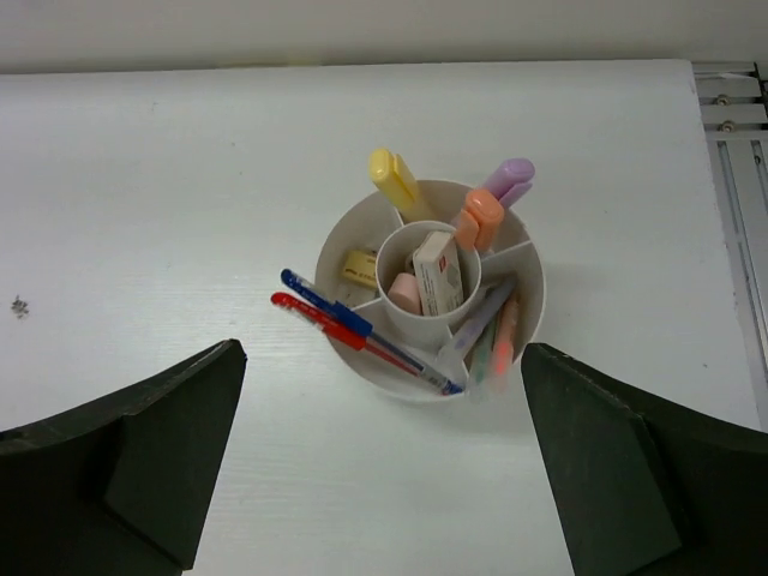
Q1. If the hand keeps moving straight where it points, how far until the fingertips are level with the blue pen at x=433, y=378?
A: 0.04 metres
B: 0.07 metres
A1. B

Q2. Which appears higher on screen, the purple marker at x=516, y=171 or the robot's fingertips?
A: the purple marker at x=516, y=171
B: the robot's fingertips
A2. A

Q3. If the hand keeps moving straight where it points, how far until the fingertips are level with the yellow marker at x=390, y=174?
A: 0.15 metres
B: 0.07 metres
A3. A

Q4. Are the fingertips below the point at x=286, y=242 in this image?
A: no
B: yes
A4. B

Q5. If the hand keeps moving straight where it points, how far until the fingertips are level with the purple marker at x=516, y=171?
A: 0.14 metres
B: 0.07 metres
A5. A

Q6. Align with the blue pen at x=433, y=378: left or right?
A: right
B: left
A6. A

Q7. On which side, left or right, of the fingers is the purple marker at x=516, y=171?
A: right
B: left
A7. A

